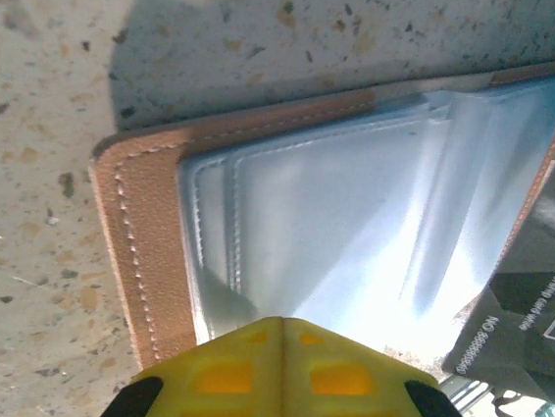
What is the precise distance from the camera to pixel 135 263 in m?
0.068

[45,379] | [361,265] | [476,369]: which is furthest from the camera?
[476,369]

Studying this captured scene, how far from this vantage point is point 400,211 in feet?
0.324

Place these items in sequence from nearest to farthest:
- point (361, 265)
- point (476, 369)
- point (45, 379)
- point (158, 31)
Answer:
point (158, 31), point (45, 379), point (361, 265), point (476, 369)

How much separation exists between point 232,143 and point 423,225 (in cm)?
6.8

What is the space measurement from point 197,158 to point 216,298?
0.032 metres

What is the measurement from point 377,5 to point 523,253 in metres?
0.080

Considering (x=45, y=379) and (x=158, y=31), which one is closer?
(x=158, y=31)

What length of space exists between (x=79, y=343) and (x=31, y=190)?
0.118 feet

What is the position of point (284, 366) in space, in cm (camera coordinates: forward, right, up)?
(6.8, 0.1, -2.8)

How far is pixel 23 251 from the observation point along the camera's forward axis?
0.205 feet

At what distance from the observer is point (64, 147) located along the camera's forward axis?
58 millimetres

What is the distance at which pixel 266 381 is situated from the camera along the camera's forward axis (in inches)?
2.49

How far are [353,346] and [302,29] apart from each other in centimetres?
6.1

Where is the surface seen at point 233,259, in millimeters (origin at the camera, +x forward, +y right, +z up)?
(77, -9, -10)

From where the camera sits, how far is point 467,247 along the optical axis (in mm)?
134

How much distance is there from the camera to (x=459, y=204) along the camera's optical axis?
0.377 ft

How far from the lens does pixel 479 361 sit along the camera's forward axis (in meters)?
0.122

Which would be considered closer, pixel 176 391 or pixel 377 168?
pixel 176 391

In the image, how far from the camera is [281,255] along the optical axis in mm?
83

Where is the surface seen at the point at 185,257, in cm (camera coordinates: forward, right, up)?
(7.2, -1.7, -0.9)

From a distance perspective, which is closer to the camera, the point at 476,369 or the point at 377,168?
the point at 377,168

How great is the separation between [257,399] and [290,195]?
1.44 inches
